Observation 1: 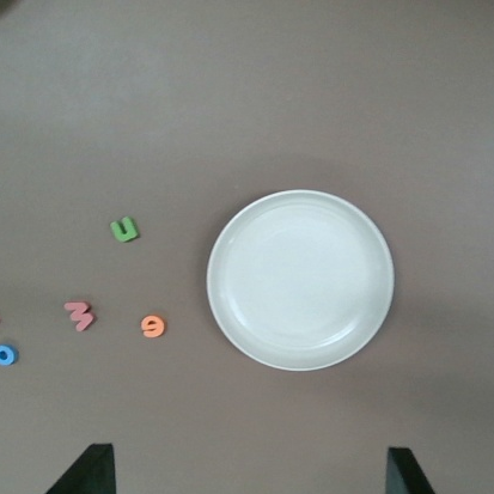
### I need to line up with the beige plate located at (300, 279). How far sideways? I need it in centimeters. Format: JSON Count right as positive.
{"right_cm": 3.1}

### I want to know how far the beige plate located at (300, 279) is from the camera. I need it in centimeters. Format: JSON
{"result_cm": 51.5}

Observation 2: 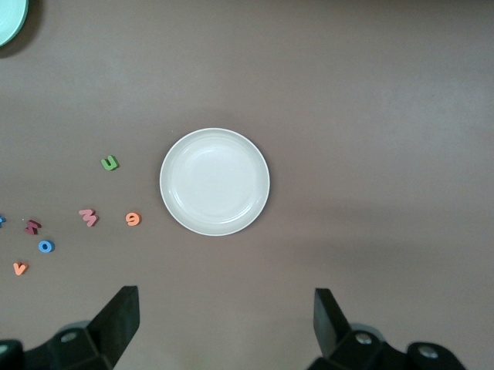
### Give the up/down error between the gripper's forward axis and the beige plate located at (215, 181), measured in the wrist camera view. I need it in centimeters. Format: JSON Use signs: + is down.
{"down_cm": -2.2}

